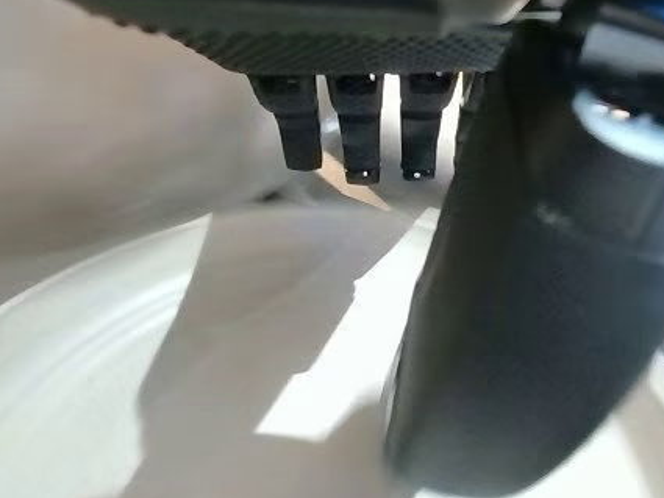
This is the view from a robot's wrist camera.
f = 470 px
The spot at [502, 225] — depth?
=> about 2.3 in
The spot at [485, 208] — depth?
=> about 2.3 in
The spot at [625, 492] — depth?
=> about 5.4 in
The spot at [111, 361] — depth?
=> about 7.0 in
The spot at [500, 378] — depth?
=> about 2.7 in
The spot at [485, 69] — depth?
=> about 3.0 in
